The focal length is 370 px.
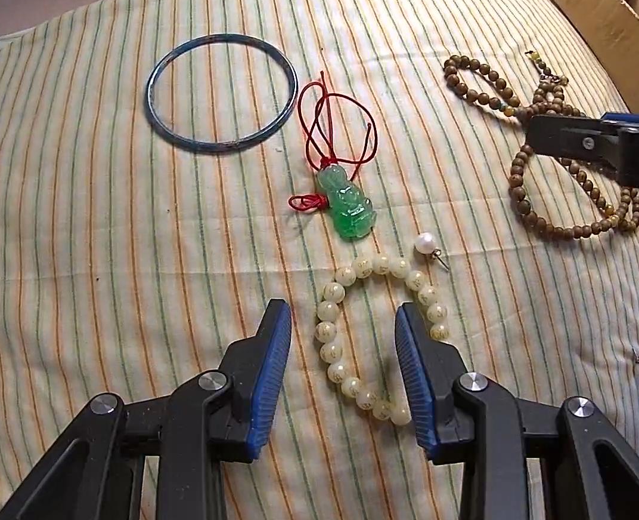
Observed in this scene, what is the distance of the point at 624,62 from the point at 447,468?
1.005 ft

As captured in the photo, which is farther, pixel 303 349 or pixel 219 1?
pixel 219 1

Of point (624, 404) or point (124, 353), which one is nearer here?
point (124, 353)

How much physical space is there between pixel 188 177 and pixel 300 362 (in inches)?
3.22

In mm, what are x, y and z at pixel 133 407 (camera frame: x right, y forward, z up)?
(-42, 71, -34)

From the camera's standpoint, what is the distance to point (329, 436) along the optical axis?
4.87 inches

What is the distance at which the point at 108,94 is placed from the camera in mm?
139

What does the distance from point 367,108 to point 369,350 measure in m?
0.105

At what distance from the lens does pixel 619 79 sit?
0.639 ft

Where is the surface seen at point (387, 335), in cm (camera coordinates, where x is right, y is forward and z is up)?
(2.5, 13.5, -2.9)

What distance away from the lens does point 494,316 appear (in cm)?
14.2

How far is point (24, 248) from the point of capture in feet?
0.384

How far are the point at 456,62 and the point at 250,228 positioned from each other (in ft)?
0.471

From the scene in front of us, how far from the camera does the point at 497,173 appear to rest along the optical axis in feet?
0.521

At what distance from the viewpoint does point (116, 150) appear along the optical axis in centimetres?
13.3

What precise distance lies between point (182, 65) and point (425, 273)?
0.475 feet

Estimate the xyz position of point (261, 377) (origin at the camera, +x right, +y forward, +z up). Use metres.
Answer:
(-0.013, 0.079, -0.026)

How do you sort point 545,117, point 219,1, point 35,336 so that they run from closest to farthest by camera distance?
1. point 35,336
2. point 545,117
3. point 219,1

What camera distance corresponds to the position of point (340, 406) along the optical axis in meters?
0.127

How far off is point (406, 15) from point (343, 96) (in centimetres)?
8.2

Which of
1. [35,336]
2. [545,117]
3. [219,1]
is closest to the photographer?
[35,336]

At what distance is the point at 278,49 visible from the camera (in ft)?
0.520

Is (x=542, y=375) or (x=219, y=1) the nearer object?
(x=542, y=375)
